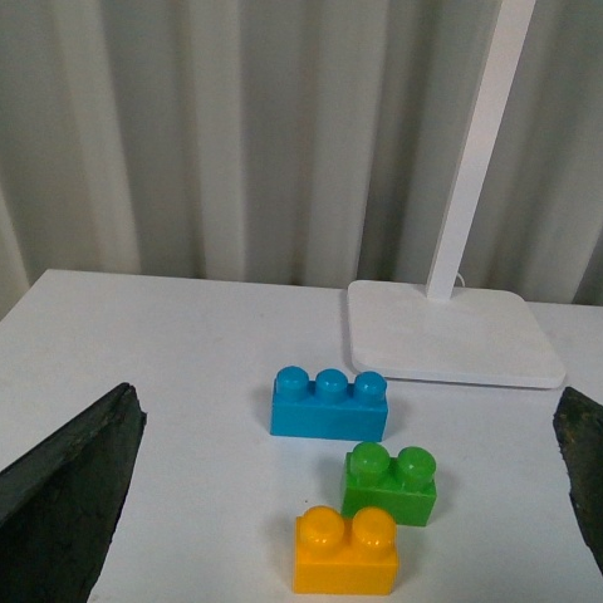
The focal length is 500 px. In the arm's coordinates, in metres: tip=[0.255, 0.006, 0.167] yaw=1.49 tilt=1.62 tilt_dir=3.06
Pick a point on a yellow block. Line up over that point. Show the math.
Yellow block: at (347, 550)
Spot straight below the gripper: below the image
Error right in the image ≈ 0.026 m
Error up in the image ≈ 0.120 m
Image right, in the arm's axes = (cos(yaw), sin(yaw)) = (cos(1.49), sin(1.49)) = (0.081, 0.997)
Image up, in the arm's axes = (-sin(yaw), cos(yaw)) = (-0.997, 0.081)
Move = error right * image right + error up * image up = 0.026 * (0.081, 0.997) + 0.120 * (-0.997, 0.081) = (-0.118, 0.036) m
Goal = tip + move = (0.255, 0.006) + (-0.118, 0.036) = (0.137, 0.042) m
Length of the move = sqrt((-0.118)^2 + 0.036^2) = 0.123 m
Lined up before moving (within 0.02 m)? 0.123 >= 0.02, so no
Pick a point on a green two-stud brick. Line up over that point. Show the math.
Green two-stud brick: at (392, 480)
Spot straight below the gripper: below the image
Error right in the image ≈ 0.063 m
Error up in the image ≈ 0.174 m
Image right, in the arm's axes = (cos(yaw), sin(yaw)) = (cos(1.49), sin(1.49)) = (0.081, 0.997)
Image up, in the arm's axes = (-sin(yaw), cos(yaw)) = (-0.997, 0.081)
Move = error right * image right + error up * image up = 0.063 * (0.081, 0.997) + 0.174 * (-0.997, 0.081) = (-0.168, 0.077) m
Goal = tip + move = (0.255, 0.006) + (-0.168, 0.077) = (0.087, 0.083) m
Length of the move = sqrt((-0.168)^2 + 0.077^2) = 0.185 m
Lined up before moving (within 0.02 m)? 0.185 >= 0.02, so no
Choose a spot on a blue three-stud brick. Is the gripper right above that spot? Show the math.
Blue three-stud brick: at (329, 402)
Spot straight below the gripper: below the image
Error right in the image ≈ 0.022 m
Error up in the image ≈ 0.245 m
Image right, in the arm's axes = (cos(yaw), sin(yaw)) = (cos(1.49), sin(1.49)) = (0.081, 0.997)
Image up, in the arm's axes = (-sin(yaw), cos(yaw)) = (-0.997, 0.081)
Move = error right * image right + error up * image up = 0.022 * (0.081, 0.997) + 0.245 * (-0.997, 0.081) = (-0.242, 0.042) m
Goal = tip + move = (0.255, 0.006) + (-0.242, 0.042) = (0.013, 0.048) m
Length of the move = sqrt((-0.242)^2 + 0.042^2) = 0.246 m
Lined up (within 0.02 m)? 0.246 >= 0.02, so no
